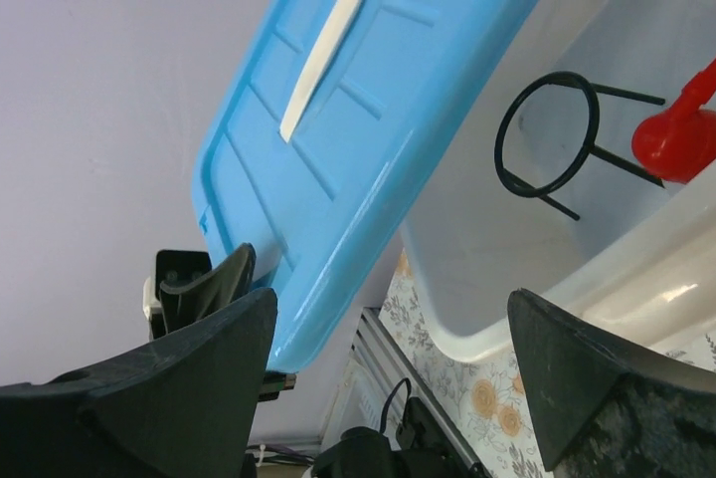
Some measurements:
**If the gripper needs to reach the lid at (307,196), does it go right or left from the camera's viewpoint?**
Left.

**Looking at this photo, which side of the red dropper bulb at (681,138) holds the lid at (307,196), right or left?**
Left.

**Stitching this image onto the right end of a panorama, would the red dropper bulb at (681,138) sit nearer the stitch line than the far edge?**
No.

